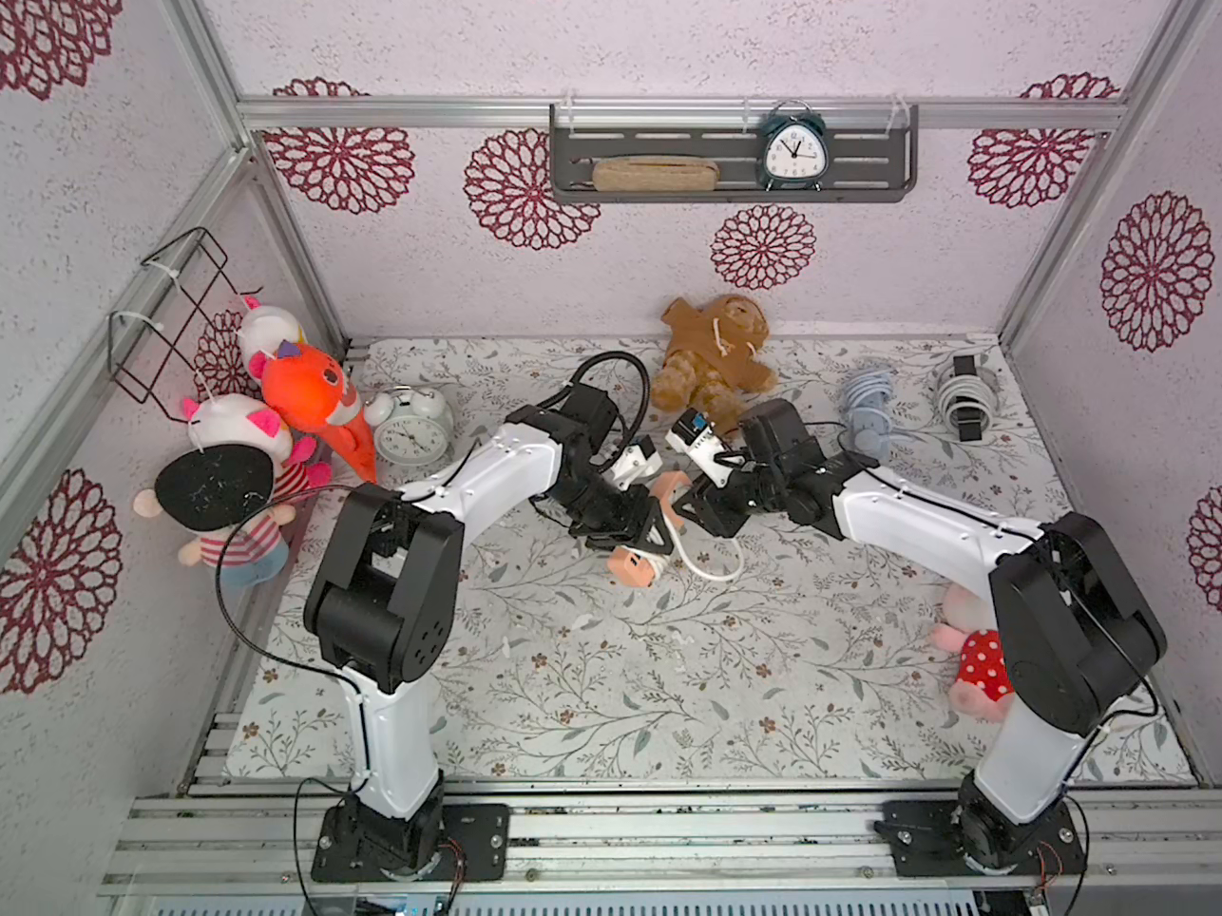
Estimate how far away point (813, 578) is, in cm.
95.5
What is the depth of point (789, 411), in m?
0.725
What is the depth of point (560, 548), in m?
0.984
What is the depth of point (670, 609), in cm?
92.8
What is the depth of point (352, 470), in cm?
101.2
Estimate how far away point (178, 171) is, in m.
0.856
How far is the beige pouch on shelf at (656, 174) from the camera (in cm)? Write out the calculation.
True size ~ 16.4 cm
Endpoints: (592, 174), (720, 174)
Apparent size = 720 - 592 = 128 px
Focal length ~ 710 px
Depth = focal length * true size / apparent size = 710 * 16.4 / 128 = 91.0 cm
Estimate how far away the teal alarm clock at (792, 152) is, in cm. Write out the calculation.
True size ~ 9.9 cm
Endpoints: (754, 152), (831, 152)
Apparent size = 831 - 754 = 77 px
Depth = focal length * true size / apparent size = 710 * 9.9 / 77 = 91.3 cm
